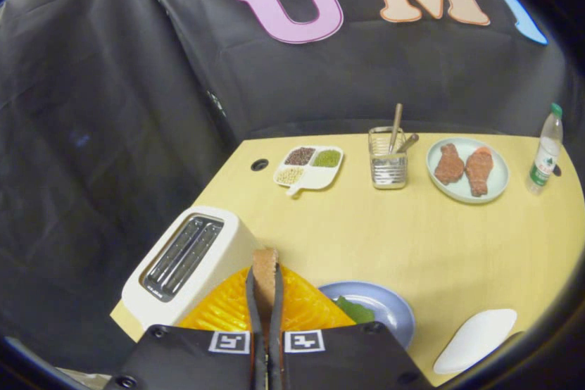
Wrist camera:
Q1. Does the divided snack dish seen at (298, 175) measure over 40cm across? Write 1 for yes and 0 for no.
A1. 0

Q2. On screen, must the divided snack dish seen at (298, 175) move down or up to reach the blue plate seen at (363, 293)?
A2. Down

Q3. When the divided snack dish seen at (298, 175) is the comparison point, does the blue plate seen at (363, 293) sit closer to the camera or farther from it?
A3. Closer

